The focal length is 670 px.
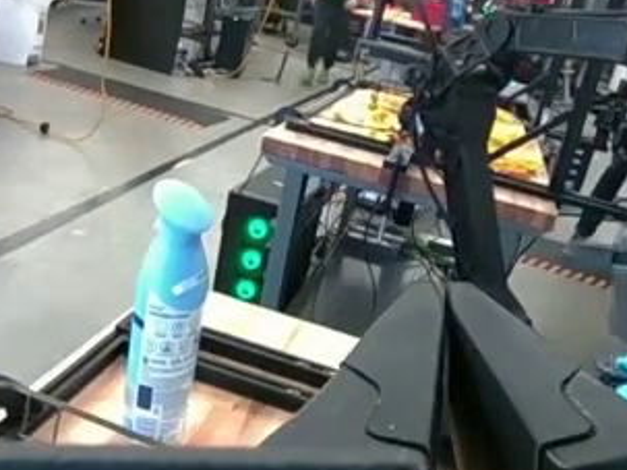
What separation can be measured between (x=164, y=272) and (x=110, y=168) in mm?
3357

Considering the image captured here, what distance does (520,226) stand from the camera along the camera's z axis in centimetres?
161.5

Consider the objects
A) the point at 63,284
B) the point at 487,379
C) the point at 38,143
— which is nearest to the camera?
the point at 487,379

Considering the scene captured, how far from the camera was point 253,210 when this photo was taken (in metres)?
2.273

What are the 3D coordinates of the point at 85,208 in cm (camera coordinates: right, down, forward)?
(-104.9, -13.0, 324.1)

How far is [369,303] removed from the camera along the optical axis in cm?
259.8

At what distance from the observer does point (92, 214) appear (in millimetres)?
3204

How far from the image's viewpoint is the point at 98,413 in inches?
26.70

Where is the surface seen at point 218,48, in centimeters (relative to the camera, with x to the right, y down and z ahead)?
(-79.1, -157.3, 568.9)

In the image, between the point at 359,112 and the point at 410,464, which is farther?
the point at 359,112

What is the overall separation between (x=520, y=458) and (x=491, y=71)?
633 mm

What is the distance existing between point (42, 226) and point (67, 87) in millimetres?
2354

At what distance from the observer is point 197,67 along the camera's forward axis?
5.748 meters

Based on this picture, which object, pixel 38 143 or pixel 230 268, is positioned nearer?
pixel 230 268

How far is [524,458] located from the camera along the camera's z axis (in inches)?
2.54

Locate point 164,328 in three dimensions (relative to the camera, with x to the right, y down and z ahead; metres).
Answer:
(-0.126, 0.079, 0.595)

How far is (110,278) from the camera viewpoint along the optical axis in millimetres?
2695

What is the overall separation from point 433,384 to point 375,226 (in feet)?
9.159

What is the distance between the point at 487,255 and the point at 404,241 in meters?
2.141

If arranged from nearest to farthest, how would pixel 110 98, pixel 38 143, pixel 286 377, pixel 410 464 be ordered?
pixel 410 464 < pixel 286 377 < pixel 38 143 < pixel 110 98

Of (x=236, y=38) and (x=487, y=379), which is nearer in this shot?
(x=487, y=379)

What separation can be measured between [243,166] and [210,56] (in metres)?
1.970

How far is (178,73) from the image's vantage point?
18.776ft
